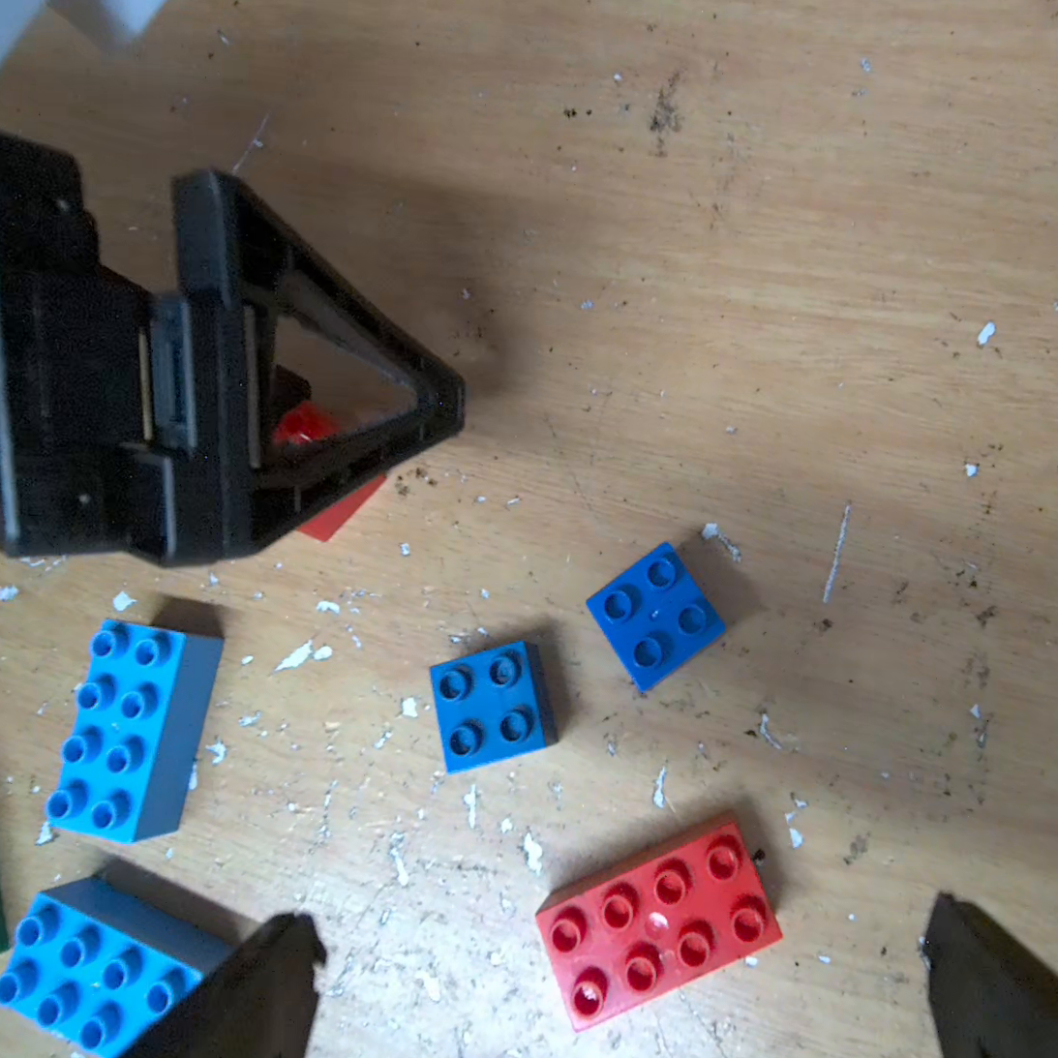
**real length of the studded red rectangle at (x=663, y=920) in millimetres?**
About 62 mm

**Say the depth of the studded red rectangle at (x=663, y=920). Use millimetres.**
About 179 mm

